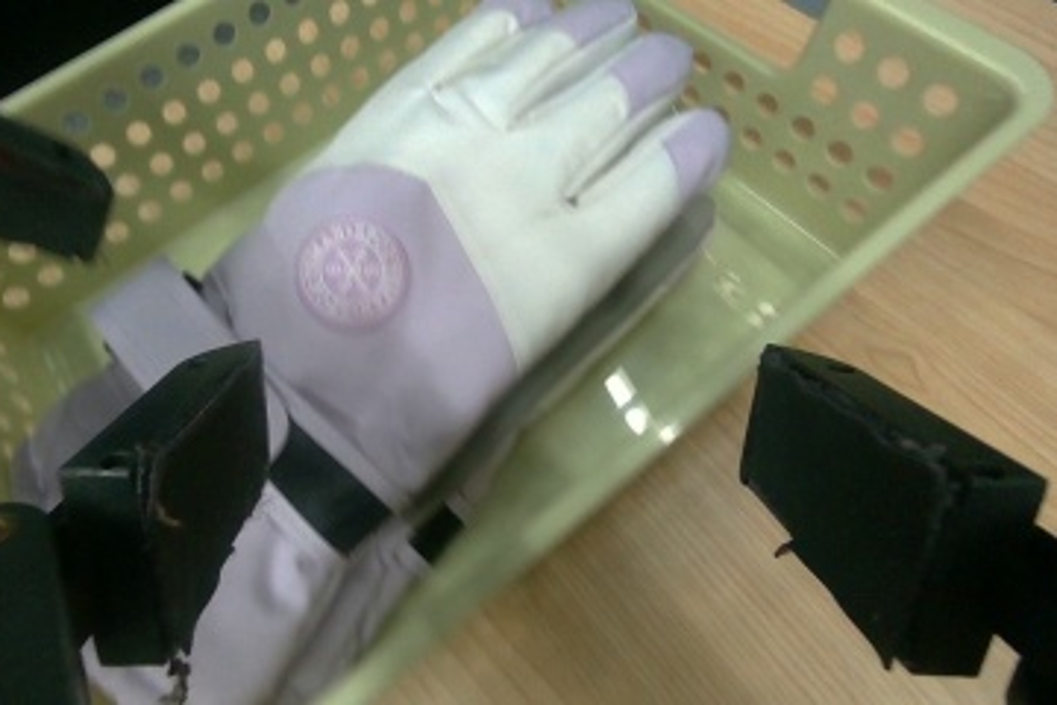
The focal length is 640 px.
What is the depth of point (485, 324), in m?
0.162
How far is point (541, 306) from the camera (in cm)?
16.2
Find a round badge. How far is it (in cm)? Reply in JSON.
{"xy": [350, 262], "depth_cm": 16.7}
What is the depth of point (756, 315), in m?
0.227
